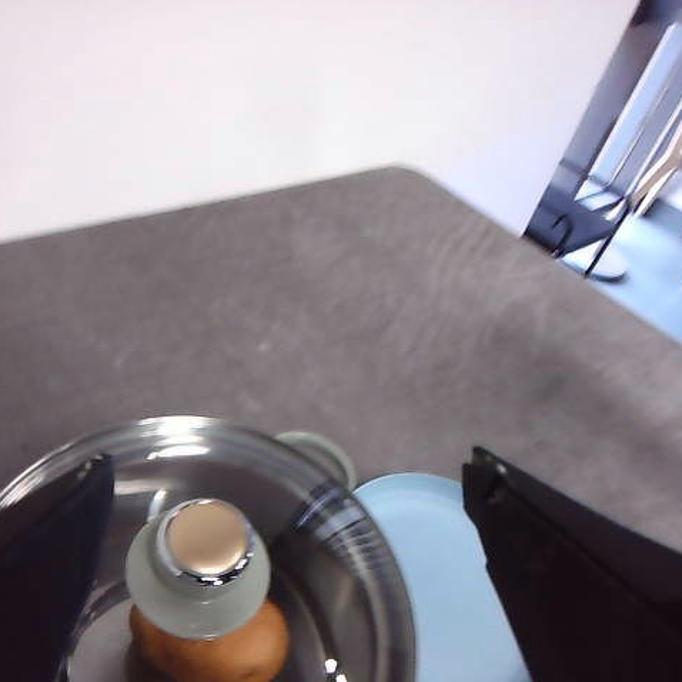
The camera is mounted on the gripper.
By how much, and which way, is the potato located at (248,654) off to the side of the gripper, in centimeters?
2.2 cm left
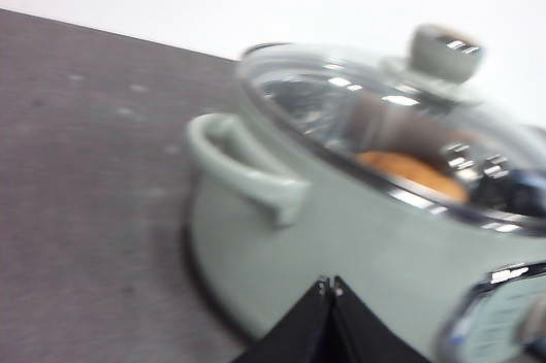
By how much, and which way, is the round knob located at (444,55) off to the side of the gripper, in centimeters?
6.6 cm right
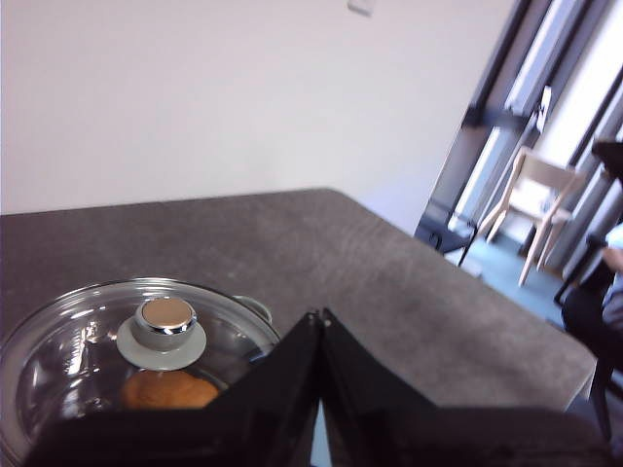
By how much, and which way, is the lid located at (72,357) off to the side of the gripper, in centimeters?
21.2 cm left
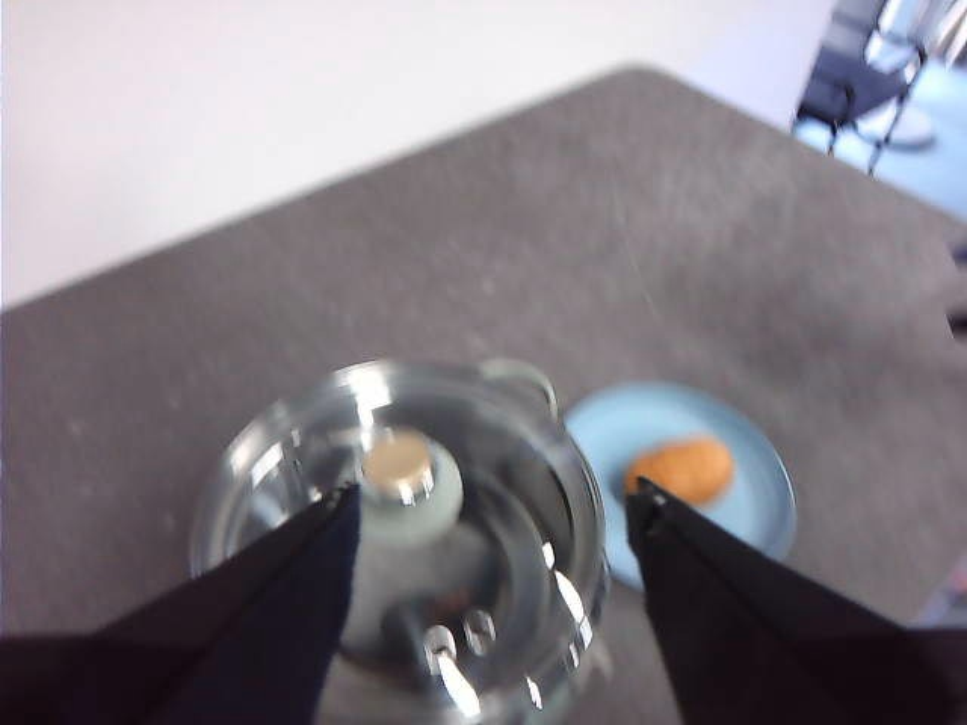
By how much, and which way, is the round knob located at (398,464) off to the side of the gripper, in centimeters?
5.3 cm left
